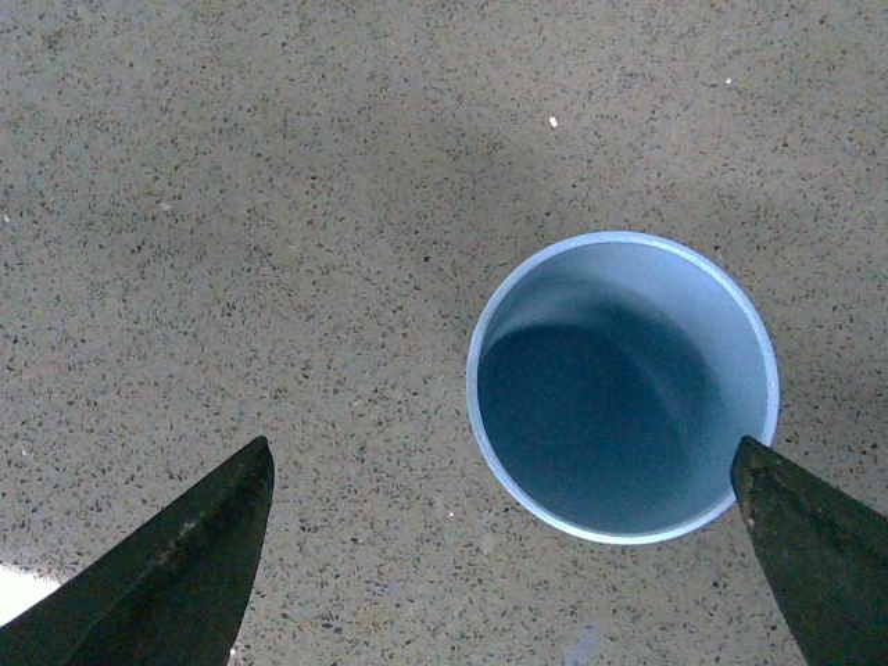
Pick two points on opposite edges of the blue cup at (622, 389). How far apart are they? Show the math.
True size ≈ 7.8 cm
Endpoints: (622, 232), (622, 543)
Apparent size = 543 − 232 = 311 px
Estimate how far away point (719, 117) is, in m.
0.26
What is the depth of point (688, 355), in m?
0.17
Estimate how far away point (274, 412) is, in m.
0.24
